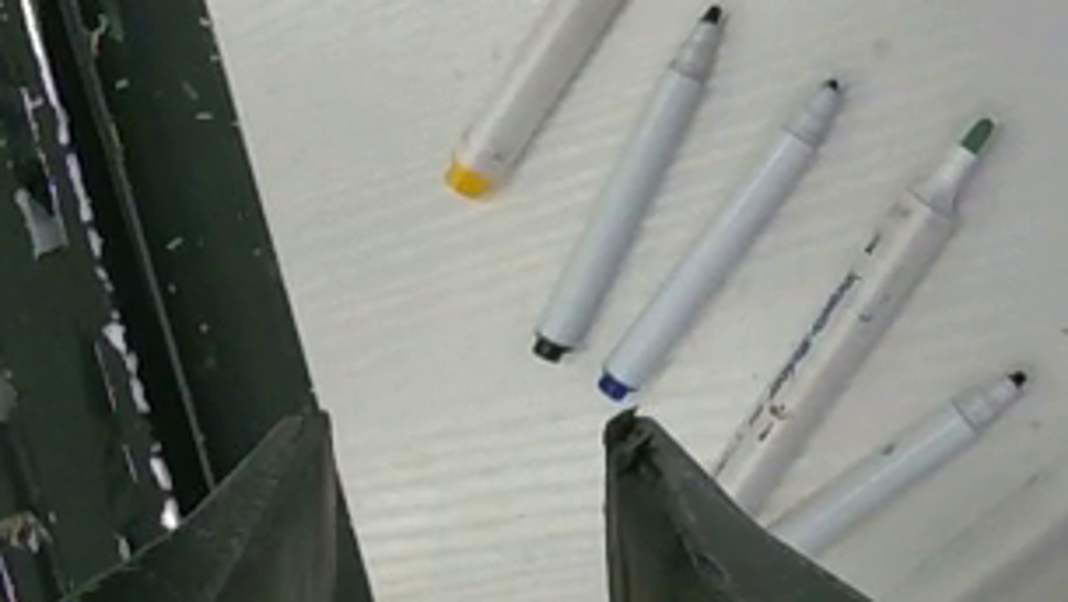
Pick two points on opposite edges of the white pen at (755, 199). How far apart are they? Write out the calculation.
Physical span ~ 8.4 cm
Opposite edges: (608, 395), (840, 87)
Apparent span = sqrt((840 - 608)**2 + (395 - 87)**2) = 386 px
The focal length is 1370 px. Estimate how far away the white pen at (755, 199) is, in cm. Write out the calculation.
Distance from the camera = focal length * physical span / apparent span = 1370 * 8.4 / 386 = 29.8 cm
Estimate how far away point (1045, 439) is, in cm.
28.4
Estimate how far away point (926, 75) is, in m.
0.28
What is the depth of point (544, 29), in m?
0.30
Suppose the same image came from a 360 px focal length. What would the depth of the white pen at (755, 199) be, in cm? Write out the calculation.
Distance from the camera = focal length * physical span / apparent span = 360 * 8.4 / 386 = 7.8 cm
